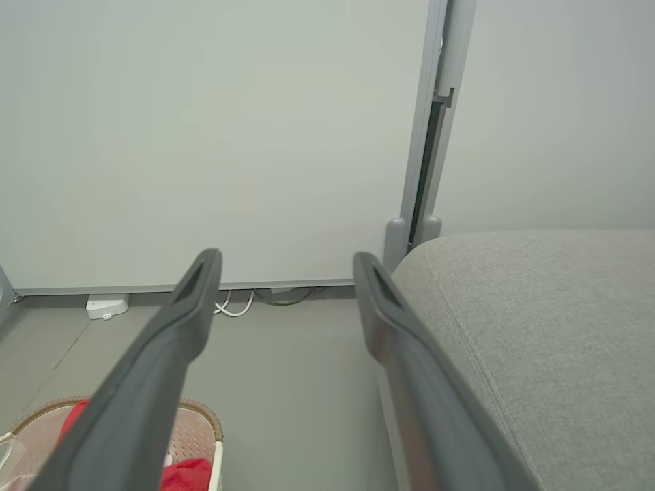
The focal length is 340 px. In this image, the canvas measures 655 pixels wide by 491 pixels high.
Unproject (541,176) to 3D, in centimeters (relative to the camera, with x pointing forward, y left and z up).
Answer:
(71.8, -43.3, 14.0)

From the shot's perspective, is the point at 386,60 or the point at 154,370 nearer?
the point at 154,370

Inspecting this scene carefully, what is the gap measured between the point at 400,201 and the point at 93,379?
28.60 inches

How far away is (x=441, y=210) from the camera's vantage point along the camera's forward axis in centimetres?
74.0

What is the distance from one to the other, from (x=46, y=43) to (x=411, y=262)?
0.681 metres

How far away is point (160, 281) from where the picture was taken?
75.9 cm

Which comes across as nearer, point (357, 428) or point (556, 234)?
point (556, 234)

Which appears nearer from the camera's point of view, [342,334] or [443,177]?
[443,177]

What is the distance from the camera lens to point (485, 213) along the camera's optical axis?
753 mm

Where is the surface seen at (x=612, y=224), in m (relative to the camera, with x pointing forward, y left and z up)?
(0.794, -0.636, 0.048)

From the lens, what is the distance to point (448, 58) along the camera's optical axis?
1.918 feet

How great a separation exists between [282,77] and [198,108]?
6.23 inches

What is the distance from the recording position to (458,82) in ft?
1.984

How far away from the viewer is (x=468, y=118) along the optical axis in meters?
0.641

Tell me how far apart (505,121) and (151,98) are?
0.646 meters

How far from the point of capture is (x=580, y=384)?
25.4 centimetres

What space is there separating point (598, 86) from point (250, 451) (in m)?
0.881

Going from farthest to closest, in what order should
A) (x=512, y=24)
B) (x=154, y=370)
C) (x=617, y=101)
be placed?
1. (x=617, y=101)
2. (x=512, y=24)
3. (x=154, y=370)

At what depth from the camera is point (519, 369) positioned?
275mm

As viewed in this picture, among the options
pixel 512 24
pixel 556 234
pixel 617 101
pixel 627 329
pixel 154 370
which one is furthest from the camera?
pixel 617 101

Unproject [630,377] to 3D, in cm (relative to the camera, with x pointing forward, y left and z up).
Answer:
(25.3, -21.8, -9.5)

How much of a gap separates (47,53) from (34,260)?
0.459 meters

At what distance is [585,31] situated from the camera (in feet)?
1.892
